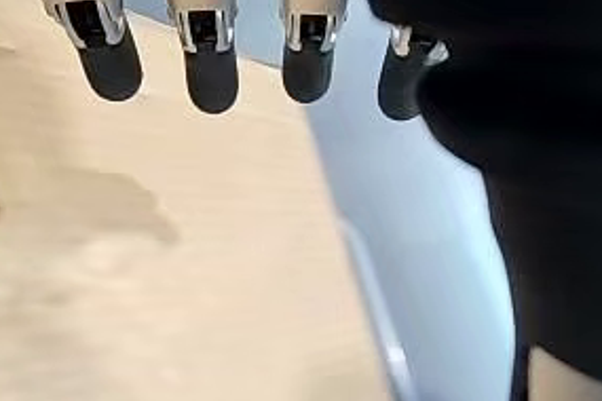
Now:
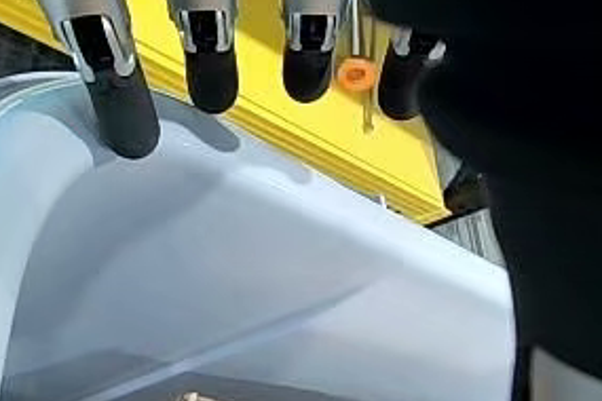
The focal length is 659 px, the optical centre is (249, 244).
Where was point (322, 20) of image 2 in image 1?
on the gripper
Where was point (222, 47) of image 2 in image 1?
on the gripper
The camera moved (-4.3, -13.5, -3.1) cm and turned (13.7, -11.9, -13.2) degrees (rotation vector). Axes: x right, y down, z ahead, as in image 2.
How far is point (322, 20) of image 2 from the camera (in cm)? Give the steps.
Same point in image 1: it moves with the camera, so can't triangulate
Depth by eye ≈ 16.1 cm
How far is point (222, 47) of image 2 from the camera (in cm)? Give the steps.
Same point in image 1: it moves with the camera, so can't triangulate
Depth by eye ≈ 16.6 cm
